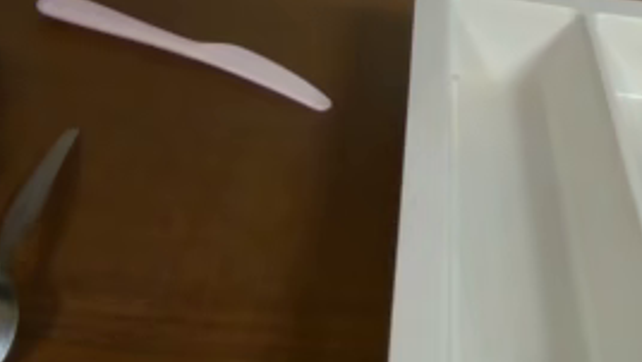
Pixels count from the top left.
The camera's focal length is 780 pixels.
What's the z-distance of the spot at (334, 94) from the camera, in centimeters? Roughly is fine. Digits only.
41
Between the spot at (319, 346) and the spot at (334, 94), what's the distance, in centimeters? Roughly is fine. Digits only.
16
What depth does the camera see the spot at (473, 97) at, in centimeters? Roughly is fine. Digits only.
42
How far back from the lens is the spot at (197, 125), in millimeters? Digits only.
385
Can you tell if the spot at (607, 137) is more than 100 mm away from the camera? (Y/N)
Y
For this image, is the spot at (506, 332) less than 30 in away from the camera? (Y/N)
Y
